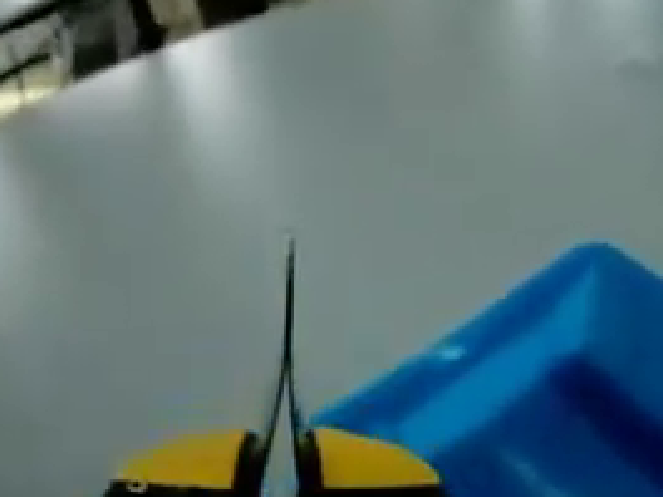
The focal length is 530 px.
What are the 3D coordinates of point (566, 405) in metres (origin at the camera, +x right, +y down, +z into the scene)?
(0.090, 0.062, 0.185)

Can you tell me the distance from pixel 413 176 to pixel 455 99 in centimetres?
11.1

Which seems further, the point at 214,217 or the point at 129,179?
the point at 129,179

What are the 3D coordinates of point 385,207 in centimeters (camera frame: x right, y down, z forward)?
(3.1, -2.3, 30.5)

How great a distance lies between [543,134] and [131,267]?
10.97 inches

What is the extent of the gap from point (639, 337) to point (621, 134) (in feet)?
0.690

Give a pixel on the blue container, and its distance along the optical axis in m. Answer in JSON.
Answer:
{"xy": [646, 483], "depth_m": 0.152}

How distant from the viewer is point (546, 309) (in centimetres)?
17.3

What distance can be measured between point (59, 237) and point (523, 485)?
31.2 centimetres

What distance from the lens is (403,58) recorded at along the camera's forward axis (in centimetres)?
47.3

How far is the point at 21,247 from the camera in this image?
1.063 feet

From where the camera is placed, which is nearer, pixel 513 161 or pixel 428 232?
pixel 428 232

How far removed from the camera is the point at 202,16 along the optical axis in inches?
97.93

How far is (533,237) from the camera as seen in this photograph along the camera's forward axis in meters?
0.265

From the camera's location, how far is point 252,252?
291mm

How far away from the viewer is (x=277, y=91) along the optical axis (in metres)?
0.456

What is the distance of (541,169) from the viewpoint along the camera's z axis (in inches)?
12.15

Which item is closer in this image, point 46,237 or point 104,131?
point 46,237
